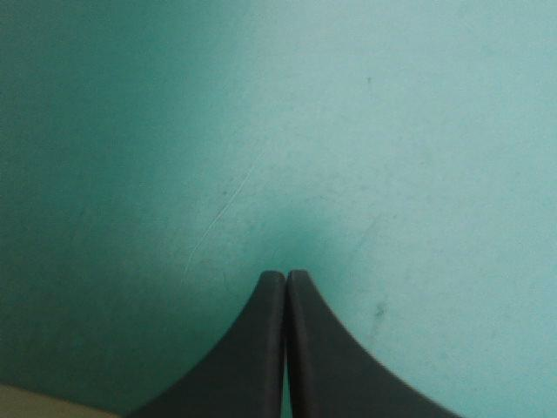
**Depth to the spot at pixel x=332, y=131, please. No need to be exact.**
11 inches, roughly.

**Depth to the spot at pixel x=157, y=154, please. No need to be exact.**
11 inches, roughly.

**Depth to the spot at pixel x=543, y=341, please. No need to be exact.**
10 inches, roughly.

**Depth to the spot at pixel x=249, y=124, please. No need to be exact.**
11 inches, roughly.

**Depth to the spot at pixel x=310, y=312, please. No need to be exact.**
4 inches, roughly.

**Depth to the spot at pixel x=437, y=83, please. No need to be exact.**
11 inches, roughly.

